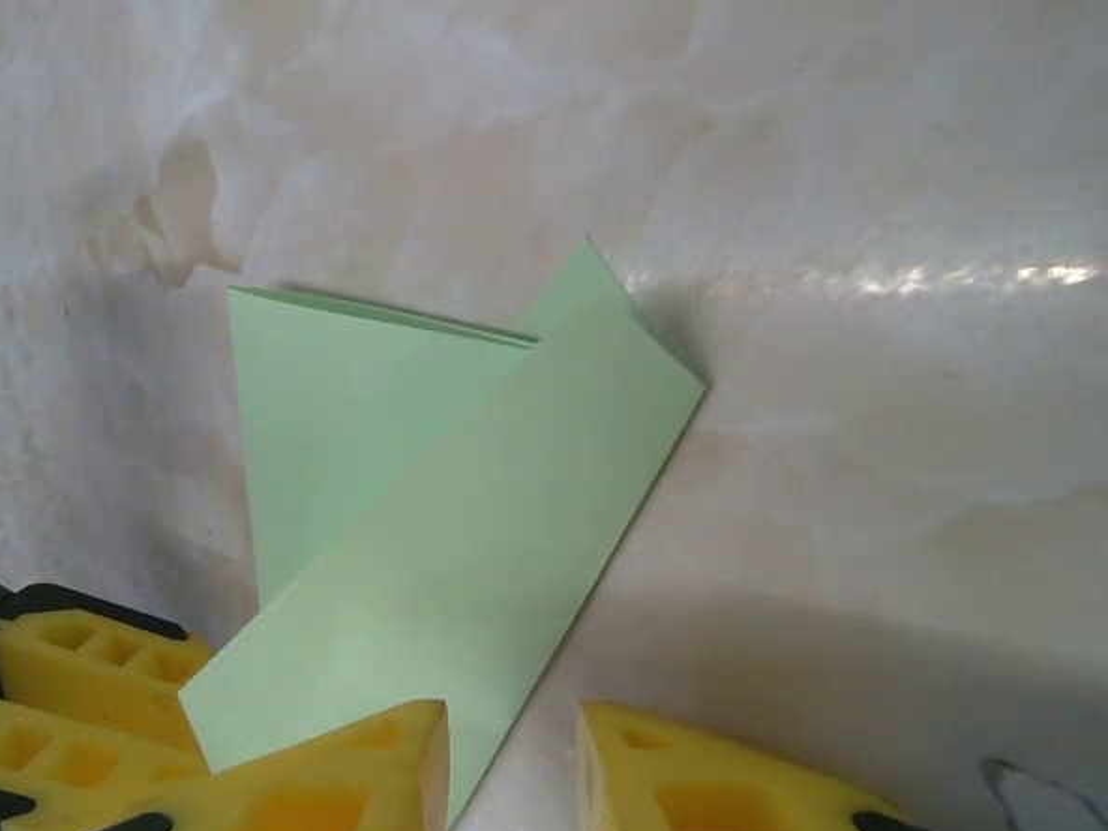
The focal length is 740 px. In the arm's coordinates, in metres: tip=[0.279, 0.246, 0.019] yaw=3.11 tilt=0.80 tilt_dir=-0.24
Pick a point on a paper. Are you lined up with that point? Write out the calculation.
Paper: pixel (452, 589)
Going straight down, the gripper lands at: (565, 702)
Gap right in the picture: about -0.012 m
Gap up in the picture: about 0.017 m
Picture right, in the arm's axes = (cos(yaw), sin(yaw)) = (cos(3.11), sin(3.11)) = (-1.000, 0.032)
Picture up, in the arm's axes = (-sin(yaw), cos(yaw)) = (-0.032, -1.000)
Move = gap right * picture right + gap up * picture up = -0.012 * (-1.000, 0.032) + 0.017 * (-0.032, -1.000) = (0.011, -0.017) m
New position = tip + move = (0.279, 0.246) + (0.011, -0.017) = (0.290, 0.229) m
Distance to move = sqrt(0.011^2 + (-0.017)^2) = 0.02025 m
Lined up (within 0.02 m)? 0.02025 >= 0.02, so no
